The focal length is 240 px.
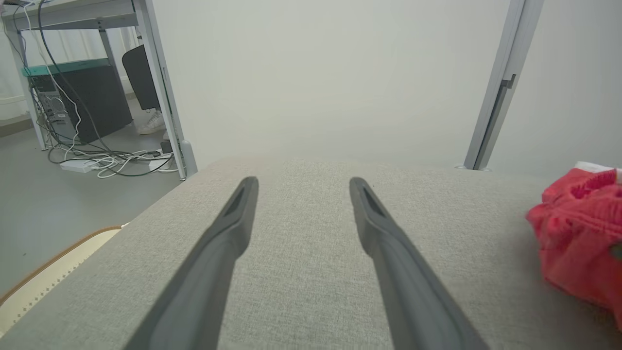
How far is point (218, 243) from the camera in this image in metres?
0.071

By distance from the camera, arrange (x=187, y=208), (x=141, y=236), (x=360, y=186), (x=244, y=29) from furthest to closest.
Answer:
(x=244, y=29), (x=187, y=208), (x=141, y=236), (x=360, y=186)

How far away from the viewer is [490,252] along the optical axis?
0.822 feet

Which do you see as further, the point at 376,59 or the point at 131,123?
the point at 131,123

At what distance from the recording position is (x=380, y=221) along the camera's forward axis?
0.259 feet

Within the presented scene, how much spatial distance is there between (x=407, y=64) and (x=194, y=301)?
722 millimetres

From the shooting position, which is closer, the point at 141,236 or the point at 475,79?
the point at 141,236

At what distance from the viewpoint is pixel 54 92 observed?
1313 millimetres

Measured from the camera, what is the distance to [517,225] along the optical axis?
28.5cm

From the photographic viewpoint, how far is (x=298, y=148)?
0.850 m

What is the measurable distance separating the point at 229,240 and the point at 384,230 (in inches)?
1.93

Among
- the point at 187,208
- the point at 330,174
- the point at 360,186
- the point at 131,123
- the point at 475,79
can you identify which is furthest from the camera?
the point at 131,123

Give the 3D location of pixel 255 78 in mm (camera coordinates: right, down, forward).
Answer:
(-182, -289, 770)

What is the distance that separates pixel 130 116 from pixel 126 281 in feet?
7.430

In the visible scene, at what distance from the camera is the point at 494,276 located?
0.225 metres

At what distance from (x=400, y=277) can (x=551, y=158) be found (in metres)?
0.886

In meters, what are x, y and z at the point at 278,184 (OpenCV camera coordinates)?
(-0.054, 0.029, 0.397)

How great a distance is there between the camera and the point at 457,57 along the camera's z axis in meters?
0.602

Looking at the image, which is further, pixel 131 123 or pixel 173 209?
pixel 131 123

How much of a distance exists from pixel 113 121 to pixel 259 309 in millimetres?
2206

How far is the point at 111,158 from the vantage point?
1.430 metres

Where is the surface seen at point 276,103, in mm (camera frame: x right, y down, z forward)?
(-115, -212, 793)

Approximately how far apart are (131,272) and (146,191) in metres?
1.122
